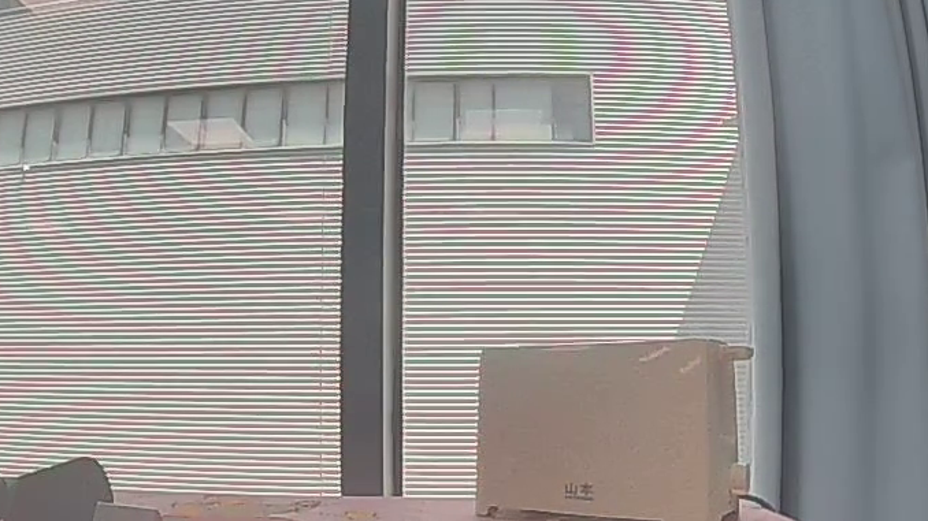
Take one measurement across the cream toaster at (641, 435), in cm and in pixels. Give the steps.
Physical span: about 23.2 cm
Edges: (478, 432), (740, 438)
Span in the image = sqrt((740 - 478)^2 + (438 - 432)^2) = 262 px
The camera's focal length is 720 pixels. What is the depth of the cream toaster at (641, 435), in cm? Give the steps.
Distance = focal length * physical span / span in the image = 720 * 23.2 / 262 = 63.8 cm
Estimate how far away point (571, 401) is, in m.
0.62
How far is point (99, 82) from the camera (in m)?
1.17
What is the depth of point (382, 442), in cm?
103.7
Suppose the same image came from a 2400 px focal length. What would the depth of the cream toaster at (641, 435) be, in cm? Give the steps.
Distance = focal length * physical span / span in the image = 2400 * 23.2 / 262 = 212.5 cm
